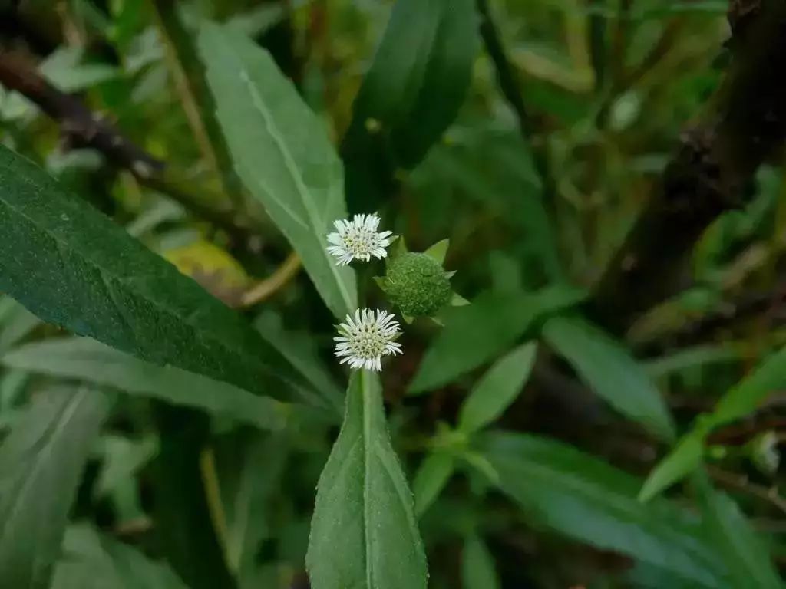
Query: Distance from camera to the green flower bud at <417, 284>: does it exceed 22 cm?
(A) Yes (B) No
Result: B
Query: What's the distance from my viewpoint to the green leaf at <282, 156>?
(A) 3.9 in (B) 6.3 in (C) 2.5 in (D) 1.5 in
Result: B
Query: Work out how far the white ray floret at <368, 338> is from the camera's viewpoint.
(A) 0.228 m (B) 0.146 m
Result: B
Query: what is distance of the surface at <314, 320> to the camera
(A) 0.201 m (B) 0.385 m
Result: A
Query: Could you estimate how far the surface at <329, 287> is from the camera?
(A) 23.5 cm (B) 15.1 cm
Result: B
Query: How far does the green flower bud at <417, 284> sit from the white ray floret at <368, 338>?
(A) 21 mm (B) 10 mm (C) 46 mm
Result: B
